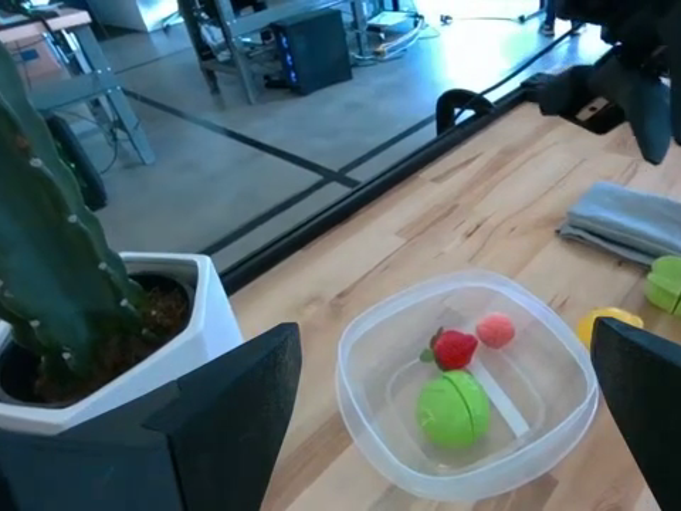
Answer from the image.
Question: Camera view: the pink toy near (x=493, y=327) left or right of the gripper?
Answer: Right, I think.

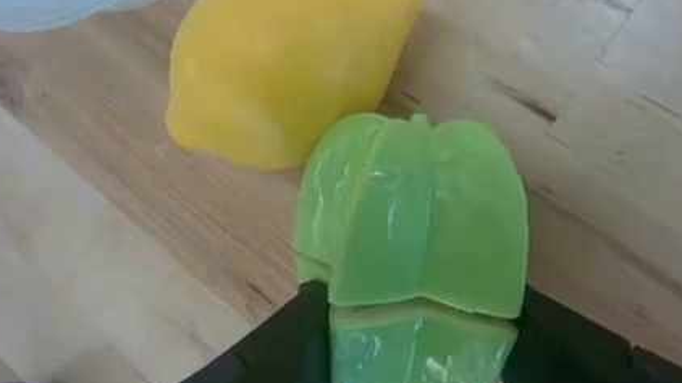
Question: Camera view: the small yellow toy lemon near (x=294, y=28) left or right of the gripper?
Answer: Left, I think.

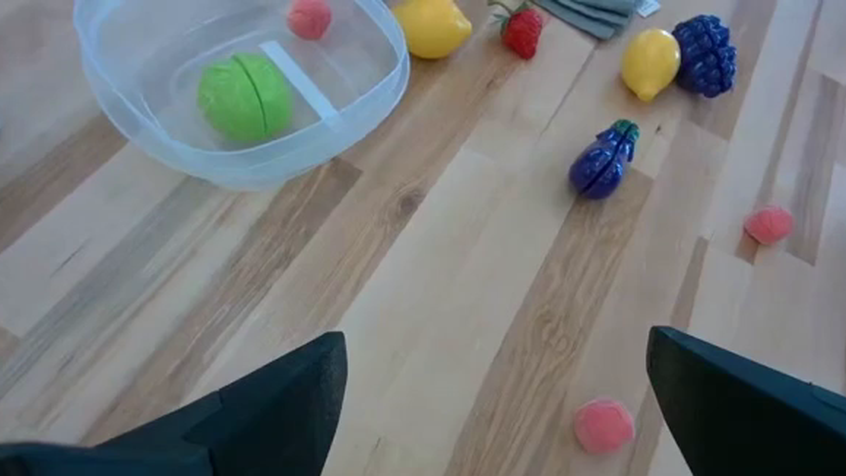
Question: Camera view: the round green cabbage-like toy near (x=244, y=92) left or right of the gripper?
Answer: Left, I think.

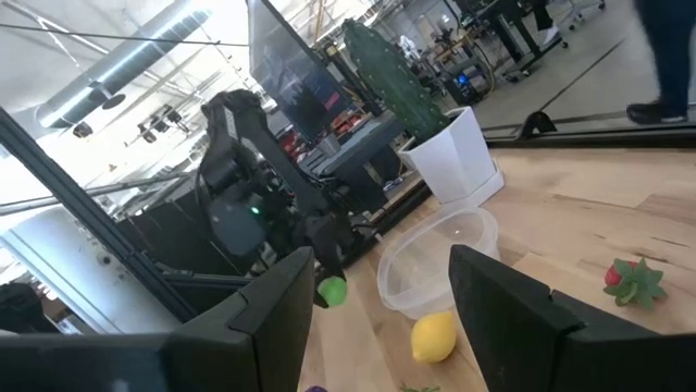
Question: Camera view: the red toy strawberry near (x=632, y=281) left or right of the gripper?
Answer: Right, I think.

